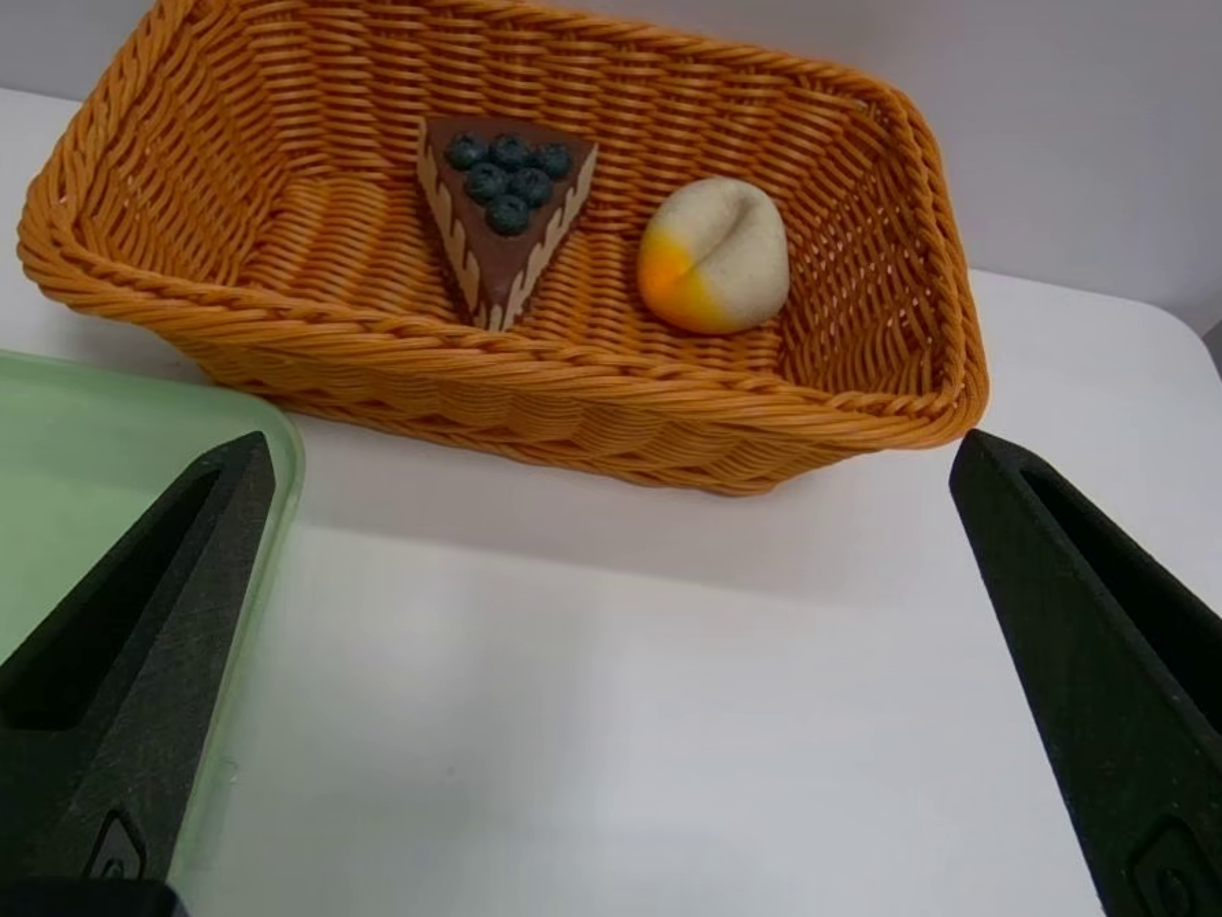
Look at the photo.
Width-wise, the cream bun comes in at 0.06 m.
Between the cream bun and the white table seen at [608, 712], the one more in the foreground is the white table.
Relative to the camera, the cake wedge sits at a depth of 0.33 m.
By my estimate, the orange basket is 0.25 m from the camera.
